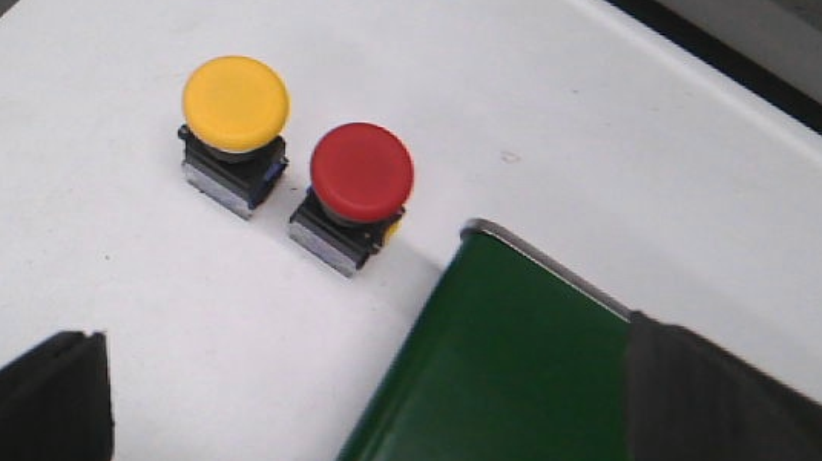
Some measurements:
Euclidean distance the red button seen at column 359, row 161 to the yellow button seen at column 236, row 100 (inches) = 2
